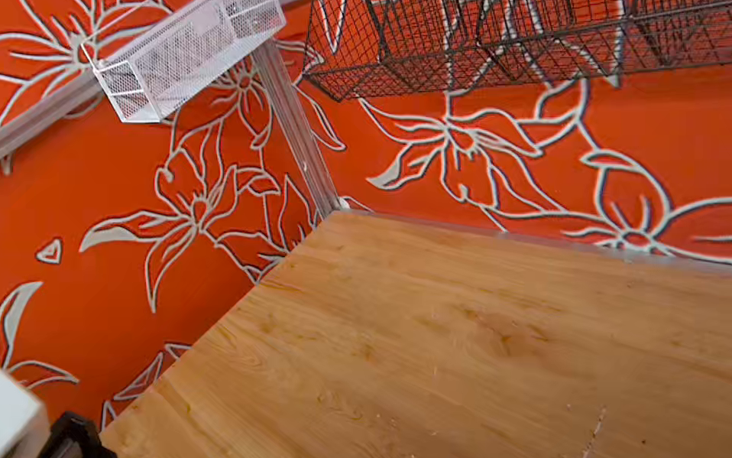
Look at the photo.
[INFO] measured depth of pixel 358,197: 1.008 m
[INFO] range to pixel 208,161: 0.857 m
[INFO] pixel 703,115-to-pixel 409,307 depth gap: 0.140 m
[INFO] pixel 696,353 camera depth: 0.579 m
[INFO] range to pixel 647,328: 0.616 m
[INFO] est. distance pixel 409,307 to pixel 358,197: 0.317 m
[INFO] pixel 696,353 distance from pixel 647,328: 0.045 m
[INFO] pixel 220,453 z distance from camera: 0.626 m
